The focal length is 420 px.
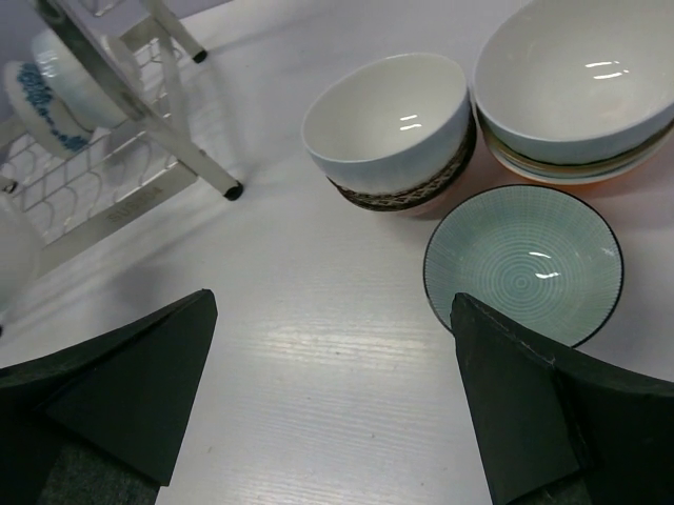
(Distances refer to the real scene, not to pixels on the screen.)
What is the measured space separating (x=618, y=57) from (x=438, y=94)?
0.109 metres

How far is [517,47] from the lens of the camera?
0.268m

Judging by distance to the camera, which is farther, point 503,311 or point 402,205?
point 402,205

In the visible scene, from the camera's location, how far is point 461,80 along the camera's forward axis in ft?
0.865

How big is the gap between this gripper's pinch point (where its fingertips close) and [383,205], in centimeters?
15.8

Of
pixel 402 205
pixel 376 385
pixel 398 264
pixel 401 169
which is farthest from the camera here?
pixel 398 264

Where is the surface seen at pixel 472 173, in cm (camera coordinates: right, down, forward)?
(10.7, -6.5, 34.8)

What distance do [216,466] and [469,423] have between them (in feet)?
0.686

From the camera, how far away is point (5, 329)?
0.523m

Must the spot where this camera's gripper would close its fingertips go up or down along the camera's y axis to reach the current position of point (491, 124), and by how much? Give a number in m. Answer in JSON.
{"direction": "up", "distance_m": 0.095}

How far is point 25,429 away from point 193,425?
13.24 inches

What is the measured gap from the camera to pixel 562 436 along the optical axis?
72 mm

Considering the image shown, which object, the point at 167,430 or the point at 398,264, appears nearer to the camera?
the point at 167,430

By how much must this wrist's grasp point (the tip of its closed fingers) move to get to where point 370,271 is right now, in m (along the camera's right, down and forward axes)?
(0.026, 0.000, 0.203)

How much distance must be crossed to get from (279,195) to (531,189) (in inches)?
9.76

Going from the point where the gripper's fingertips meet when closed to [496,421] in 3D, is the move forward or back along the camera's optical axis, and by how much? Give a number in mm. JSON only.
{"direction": "back", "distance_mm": 45}

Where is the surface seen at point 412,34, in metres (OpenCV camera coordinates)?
(0.071, -0.231, 0.438)

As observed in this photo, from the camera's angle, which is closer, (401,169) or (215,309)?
(215,309)

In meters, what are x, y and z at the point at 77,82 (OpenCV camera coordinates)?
(-0.288, -0.181, 0.440)

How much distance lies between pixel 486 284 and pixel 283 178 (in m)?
0.241

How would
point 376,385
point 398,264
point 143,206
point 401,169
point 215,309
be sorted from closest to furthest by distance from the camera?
point 215,309, point 401,169, point 376,385, point 398,264, point 143,206

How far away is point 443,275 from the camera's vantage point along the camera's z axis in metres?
0.274

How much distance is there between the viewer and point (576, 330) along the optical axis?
22.8 cm

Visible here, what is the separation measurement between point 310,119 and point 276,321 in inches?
6.95

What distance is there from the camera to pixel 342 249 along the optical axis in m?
0.371

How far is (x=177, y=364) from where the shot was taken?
0.387 feet

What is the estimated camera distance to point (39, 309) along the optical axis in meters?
0.511
